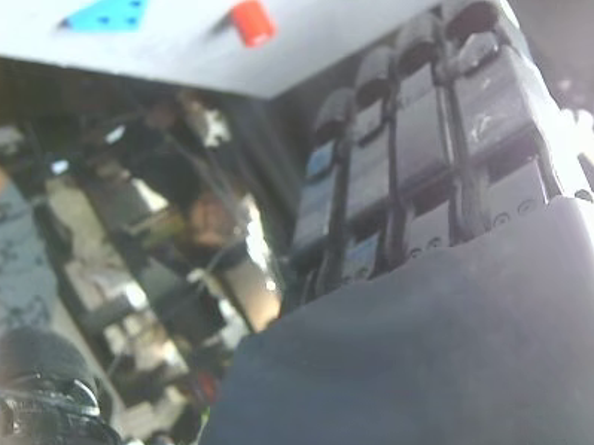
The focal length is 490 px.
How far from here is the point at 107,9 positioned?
31.2cm

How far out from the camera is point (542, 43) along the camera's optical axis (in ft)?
2.623

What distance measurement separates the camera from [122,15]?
324 millimetres

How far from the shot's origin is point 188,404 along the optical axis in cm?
261.6

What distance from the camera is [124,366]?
2576 millimetres

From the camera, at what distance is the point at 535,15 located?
792mm

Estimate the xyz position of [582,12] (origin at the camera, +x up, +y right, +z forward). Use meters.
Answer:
(0.351, 0.477, 0.758)

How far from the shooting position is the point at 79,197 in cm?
236.6

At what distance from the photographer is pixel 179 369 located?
257.6cm

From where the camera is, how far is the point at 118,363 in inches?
101.29
